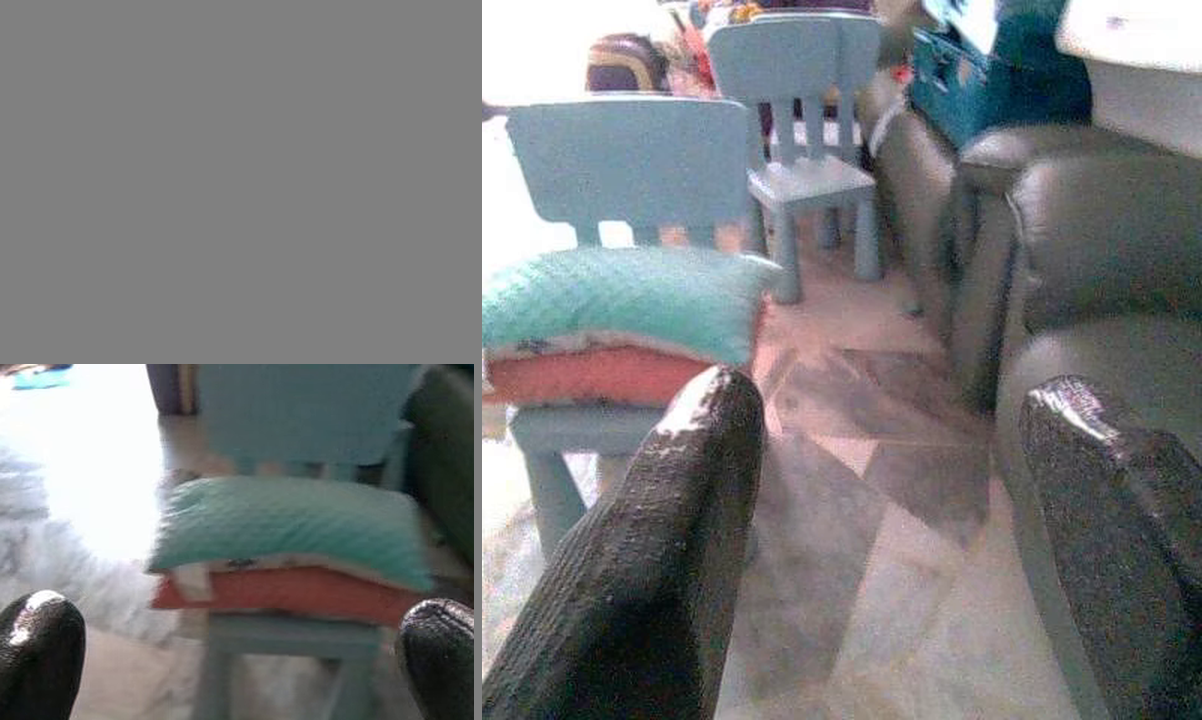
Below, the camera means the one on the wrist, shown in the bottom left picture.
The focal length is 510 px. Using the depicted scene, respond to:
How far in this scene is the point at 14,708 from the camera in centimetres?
6.7

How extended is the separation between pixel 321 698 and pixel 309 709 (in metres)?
0.04

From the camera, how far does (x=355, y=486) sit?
3.021ft

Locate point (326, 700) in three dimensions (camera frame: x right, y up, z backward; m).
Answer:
(0.190, -0.338, -1.067)

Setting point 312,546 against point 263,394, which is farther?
point 263,394

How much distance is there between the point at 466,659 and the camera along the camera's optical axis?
0.08 meters

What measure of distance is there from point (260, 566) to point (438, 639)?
718mm

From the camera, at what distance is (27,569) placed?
141.9cm

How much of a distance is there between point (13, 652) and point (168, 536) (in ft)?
2.44

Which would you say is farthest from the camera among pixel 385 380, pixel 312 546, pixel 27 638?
pixel 385 380

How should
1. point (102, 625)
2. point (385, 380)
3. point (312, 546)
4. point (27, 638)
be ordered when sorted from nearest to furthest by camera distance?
1. point (27, 638)
2. point (312, 546)
3. point (385, 380)
4. point (102, 625)

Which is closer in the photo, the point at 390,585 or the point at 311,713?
the point at 390,585

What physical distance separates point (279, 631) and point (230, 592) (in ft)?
0.34

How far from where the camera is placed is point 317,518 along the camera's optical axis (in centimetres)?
79.6

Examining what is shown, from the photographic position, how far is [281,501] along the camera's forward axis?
832mm

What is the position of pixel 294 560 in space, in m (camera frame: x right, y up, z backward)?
(0.089, -0.030, -0.803)

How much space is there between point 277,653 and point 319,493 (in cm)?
27.3

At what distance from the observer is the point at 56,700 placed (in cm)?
8.4

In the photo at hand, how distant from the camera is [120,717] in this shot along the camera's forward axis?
1.01 metres

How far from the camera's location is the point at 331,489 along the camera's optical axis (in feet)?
2.91

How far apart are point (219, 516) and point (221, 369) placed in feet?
0.92

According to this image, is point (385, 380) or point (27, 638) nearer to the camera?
point (27, 638)

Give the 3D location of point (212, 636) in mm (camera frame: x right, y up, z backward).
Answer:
(-42, -157, -834)
